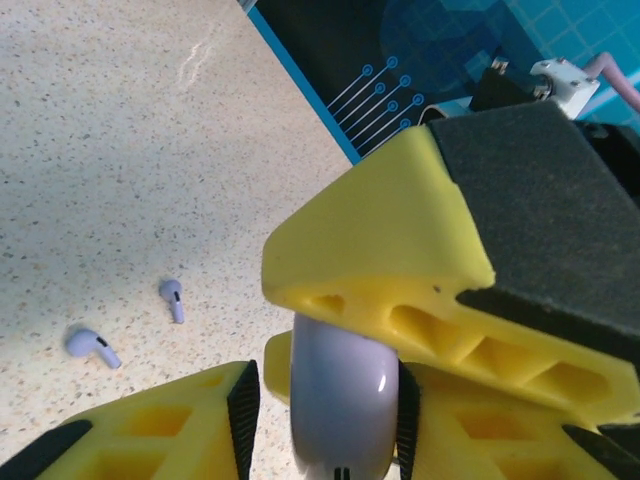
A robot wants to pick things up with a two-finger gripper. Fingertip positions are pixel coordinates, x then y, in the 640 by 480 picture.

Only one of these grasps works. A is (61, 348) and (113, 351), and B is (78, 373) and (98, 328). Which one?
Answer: B

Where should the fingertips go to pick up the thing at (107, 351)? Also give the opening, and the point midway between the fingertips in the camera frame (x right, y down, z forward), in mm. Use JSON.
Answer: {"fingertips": [[68, 401], [106, 305]], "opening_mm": 61, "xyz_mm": [-140, 67, 233]}

